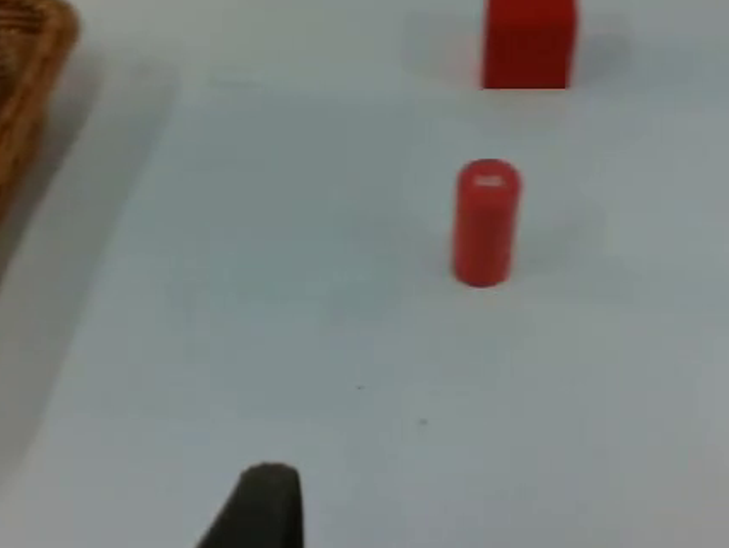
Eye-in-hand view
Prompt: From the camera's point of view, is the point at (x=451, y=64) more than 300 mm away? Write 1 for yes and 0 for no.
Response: 1

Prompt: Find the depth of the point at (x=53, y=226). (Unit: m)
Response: The point at (x=53, y=226) sits about 0.533 m away.

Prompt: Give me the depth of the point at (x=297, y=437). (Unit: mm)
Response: Around 445 mm.

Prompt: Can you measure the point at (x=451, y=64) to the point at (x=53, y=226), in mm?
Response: ~240 mm

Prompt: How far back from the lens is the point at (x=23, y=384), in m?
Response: It's about 0.471 m away.

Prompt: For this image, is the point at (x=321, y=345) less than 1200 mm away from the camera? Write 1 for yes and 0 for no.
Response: 1

